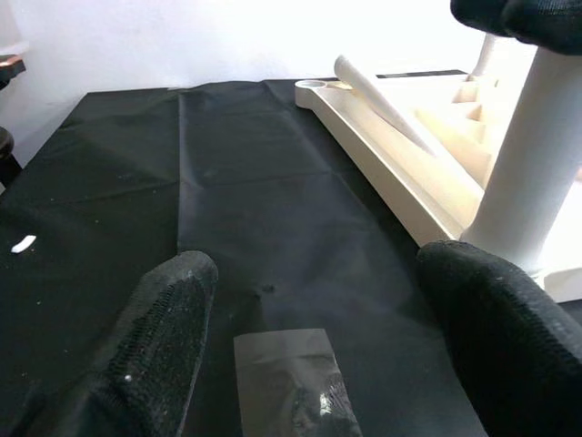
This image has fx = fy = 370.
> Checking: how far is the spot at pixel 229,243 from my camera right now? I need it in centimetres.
30 cm
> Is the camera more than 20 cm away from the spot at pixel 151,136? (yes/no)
Yes
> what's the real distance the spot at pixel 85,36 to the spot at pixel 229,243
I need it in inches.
23 in
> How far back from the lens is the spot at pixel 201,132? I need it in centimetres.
50 cm
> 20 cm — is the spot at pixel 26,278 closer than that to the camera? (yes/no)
No
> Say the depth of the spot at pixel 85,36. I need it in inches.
25 in
